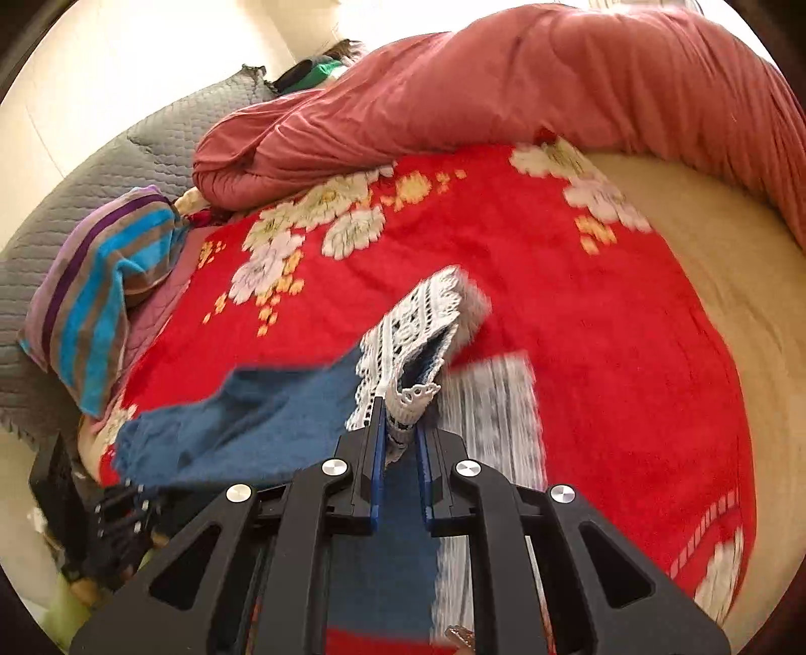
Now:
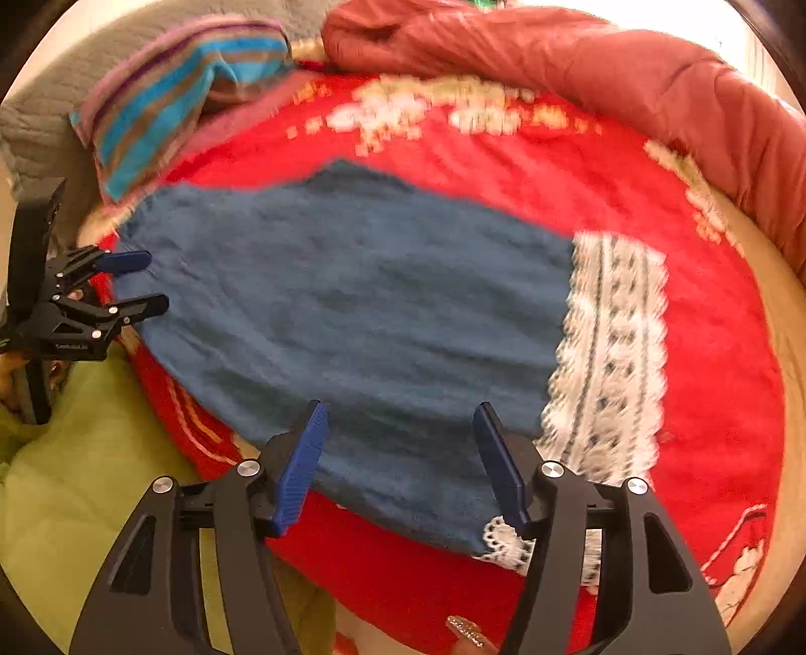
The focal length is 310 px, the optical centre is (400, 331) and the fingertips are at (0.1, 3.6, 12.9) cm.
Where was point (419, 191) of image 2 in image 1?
[309, 374]
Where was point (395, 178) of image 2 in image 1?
[288, 368]
